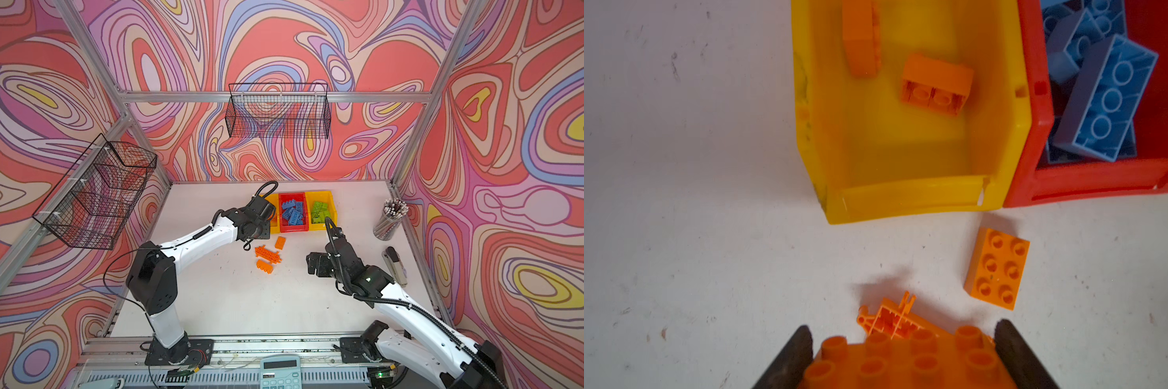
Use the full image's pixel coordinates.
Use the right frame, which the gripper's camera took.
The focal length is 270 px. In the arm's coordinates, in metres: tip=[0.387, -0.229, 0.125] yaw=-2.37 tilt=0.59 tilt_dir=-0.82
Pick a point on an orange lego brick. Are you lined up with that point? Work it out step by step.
Orange lego brick: pixel (904, 383)
Going straight down, the gripper lands at: (889, 346)
Error right in the image: about 0.004 m
Error up in the image: about -0.002 m
Image right, in the arm's axes = (cos(yaw), sin(yaw)) = (cos(-2.37), sin(-2.37)) = (-0.717, -0.697)
Image up, in the arm's axes = (-sin(yaw), cos(yaw)) = (0.697, -0.717)
Move = error right * image right + error up * image up = 0.004 * (-0.717, -0.697) + (-0.002) * (0.697, -0.717) = (-0.004, -0.001) m
Target = tip + move = (0.387, -0.229) + (-0.004, -0.001) = (0.383, -0.230) m
Distance to move = sqrt((-0.004)^2 + (-0.001)^2) = 0.004 m
Lined up (within 0.02 m)? 0.004 < 0.02, so yes
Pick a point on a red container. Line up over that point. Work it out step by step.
Red container: pixel (1084, 181)
Going straight down, the gripper lands at: (889, 346)
Error right in the image: about 0.129 m
Error up in the image: about 0.065 m
Image right, in the arm's axes = (cos(yaw), sin(yaw)) = (cos(-2.37), sin(-2.37)) = (-0.717, -0.697)
Image up, in the arm's axes = (-sin(yaw), cos(yaw)) = (0.697, -0.717)
Move = error right * image right + error up * image up = 0.129 * (-0.717, -0.697) + 0.065 * (0.697, -0.717) = (-0.047, -0.137) m
Target = tip + move = (0.387, -0.229) + (-0.047, -0.137) = (0.340, -0.366) m
Distance to move = sqrt((-0.047)^2 + (-0.137)^2) = 0.145 m
Lined up to begin with (within 0.02 m)? 0.145 >= 0.02, so no
